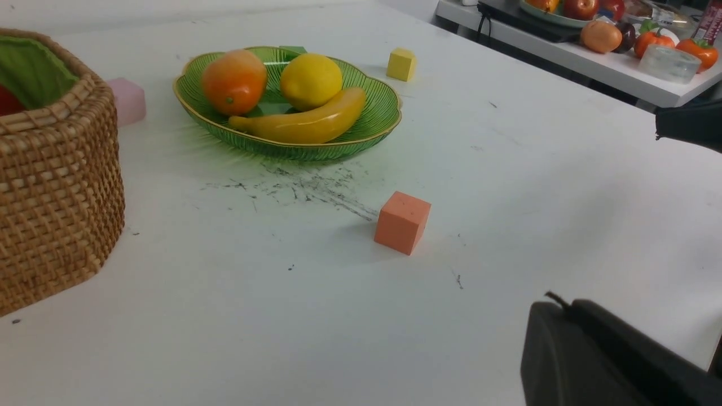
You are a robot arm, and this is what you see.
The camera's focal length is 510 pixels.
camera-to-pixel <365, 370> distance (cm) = 34.1
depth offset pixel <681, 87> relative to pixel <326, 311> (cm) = 67.0
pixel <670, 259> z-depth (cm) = 51.2
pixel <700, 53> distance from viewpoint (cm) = 111.4
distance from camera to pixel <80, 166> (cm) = 30.4
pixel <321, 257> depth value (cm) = 42.8
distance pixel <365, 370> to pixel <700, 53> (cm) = 115.5
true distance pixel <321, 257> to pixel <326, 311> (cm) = 6.2
